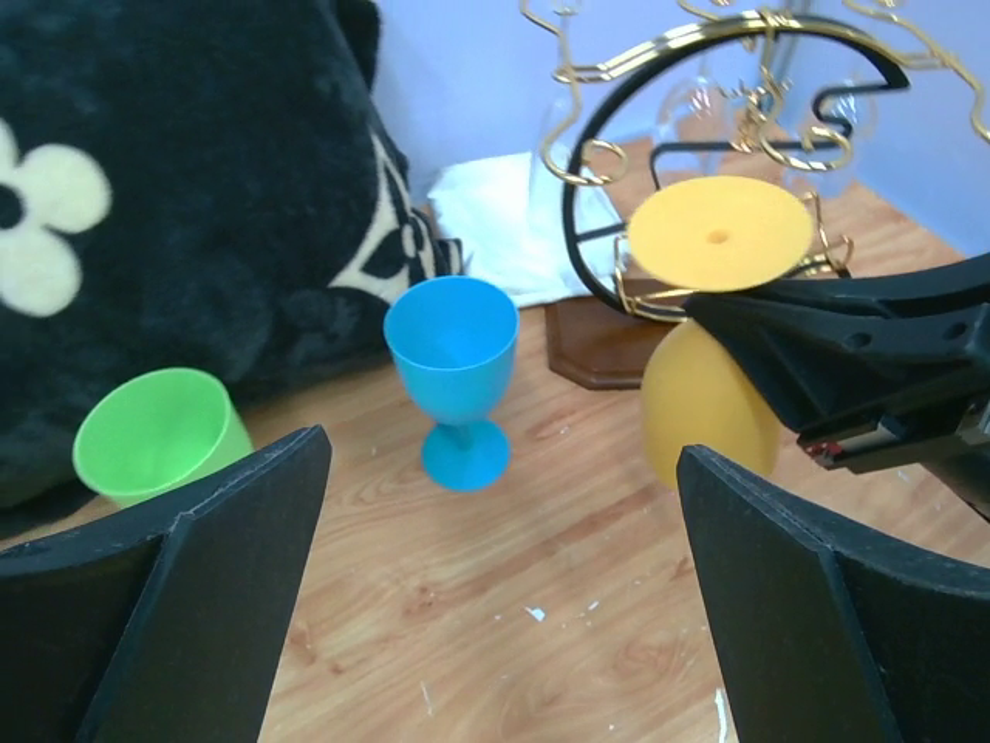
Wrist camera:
Swiping the green cup away from the gripper: left or right, from the camera's view?
Left
Suppose I mirror this picture across its horizontal axis. Would the green cup then appear on the right or left?
Left
